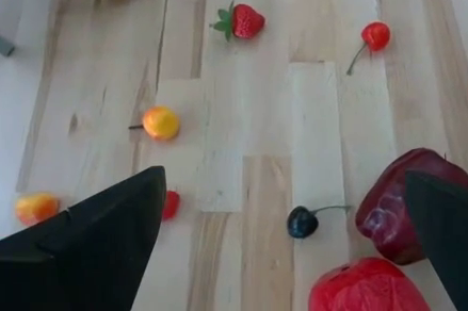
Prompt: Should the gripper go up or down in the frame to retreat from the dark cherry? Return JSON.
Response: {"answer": "up"}

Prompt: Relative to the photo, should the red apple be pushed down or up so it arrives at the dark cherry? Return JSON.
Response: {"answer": "up"}

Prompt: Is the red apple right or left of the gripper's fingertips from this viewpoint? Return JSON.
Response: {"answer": "right"}

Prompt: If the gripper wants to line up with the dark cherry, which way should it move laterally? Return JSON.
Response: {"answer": "right"}

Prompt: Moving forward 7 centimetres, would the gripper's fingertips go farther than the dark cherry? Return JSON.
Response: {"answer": false}

